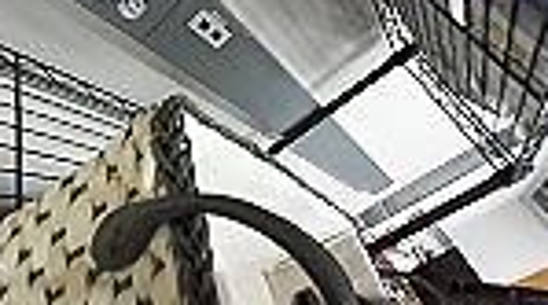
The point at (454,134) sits 140.4 cm from the camera.
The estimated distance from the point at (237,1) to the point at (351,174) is 82.0 cm.
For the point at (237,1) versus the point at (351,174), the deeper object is the point at (351,174).
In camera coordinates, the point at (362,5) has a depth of 66.0 cm.
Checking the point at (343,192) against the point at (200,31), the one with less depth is the point at (200,31).
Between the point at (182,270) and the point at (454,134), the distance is 150.2 cm.
